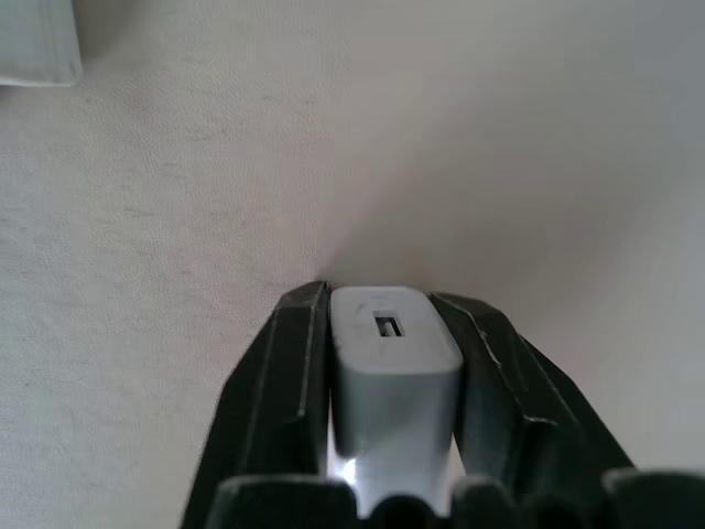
pixel x=140, y=166 z-depth - 9.1 centimetres.
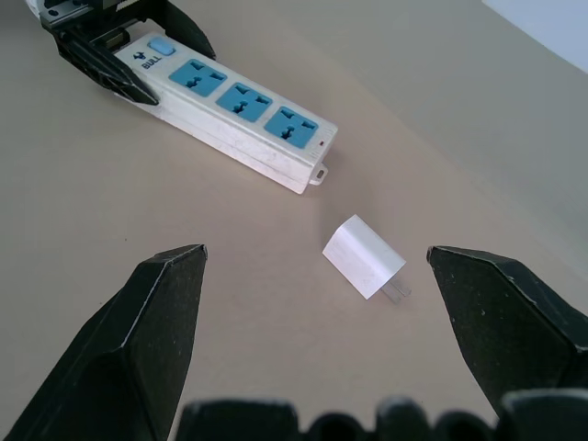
pixel x=521, y=348 z-depth - 6.6 centimetres.
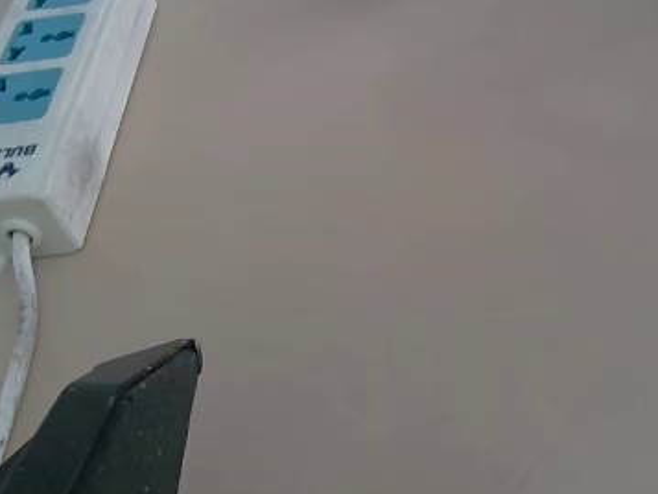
pixel x=367, y=358 z-depth - 22.7 centimetres.
